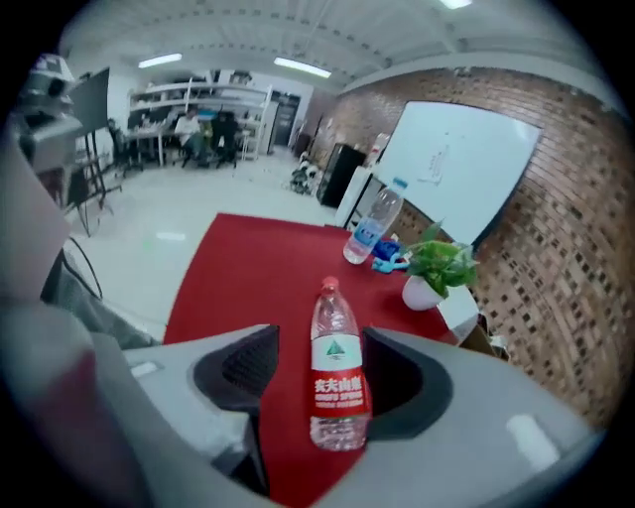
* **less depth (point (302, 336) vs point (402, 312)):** point (302, 336)
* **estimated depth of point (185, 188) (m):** 1.762
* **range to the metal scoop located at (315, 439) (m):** not in this picture
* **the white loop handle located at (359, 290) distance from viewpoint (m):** no white loop handle visible
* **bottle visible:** true
